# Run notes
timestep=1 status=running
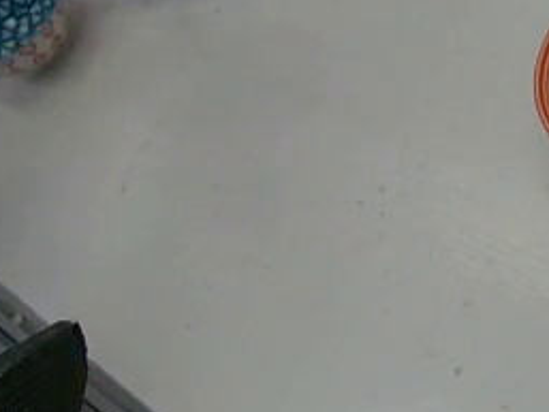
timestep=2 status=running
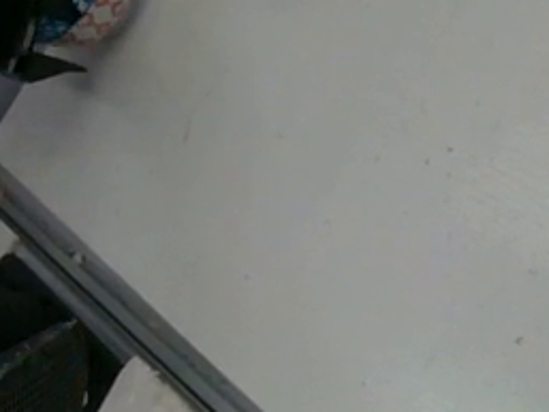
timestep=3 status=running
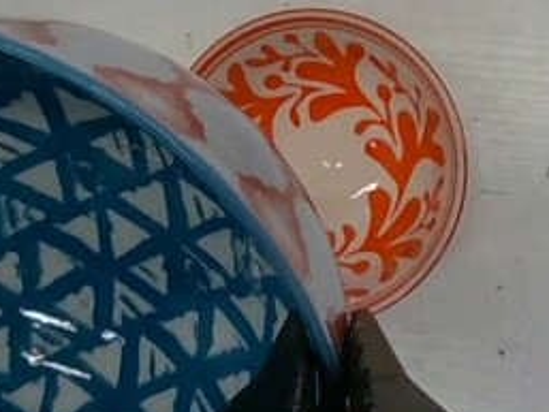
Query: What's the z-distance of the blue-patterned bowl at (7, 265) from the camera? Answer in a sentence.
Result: In camera coordinates, the blue-patterned bowl at (7, 265) has a depth of 7.3 in.
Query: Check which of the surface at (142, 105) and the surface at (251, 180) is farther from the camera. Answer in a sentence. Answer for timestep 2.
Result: Looking at the surface at (142, 105) and the surface at (251, 180), the one further back is the surface at (142, 105).
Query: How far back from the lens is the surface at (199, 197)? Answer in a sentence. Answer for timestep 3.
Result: The z-distance from the camera to the surface at (199, 197) is 6.7 in.
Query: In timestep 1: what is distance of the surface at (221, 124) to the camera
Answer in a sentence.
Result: The distance between the lens and the surface at (221, 124) is 23.7 in.
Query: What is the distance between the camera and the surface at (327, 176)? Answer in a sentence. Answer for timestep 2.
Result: Looking through the camera, the surface at (327, 176) is about 20.8 in away.
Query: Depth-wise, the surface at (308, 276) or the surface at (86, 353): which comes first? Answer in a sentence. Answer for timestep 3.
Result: From the camera's viewpoint, the closer of the surface at (308, 276) and the surface at (86, 353) is the surface at (308, 276).
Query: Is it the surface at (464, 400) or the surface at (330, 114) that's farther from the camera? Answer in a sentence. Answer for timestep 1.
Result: Depth comparison of the surface at (464, 400) and the surface at (330, 114): the farther is the surface at (330, 114).
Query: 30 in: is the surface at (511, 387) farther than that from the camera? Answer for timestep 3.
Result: No
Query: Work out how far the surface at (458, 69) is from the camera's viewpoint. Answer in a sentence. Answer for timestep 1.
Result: By my estimate, the surface at (458, 69) is 19.3 in from the camera.
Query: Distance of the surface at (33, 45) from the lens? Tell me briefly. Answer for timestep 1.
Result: The surface at (33, 45) sits 29.1 in from the camera.
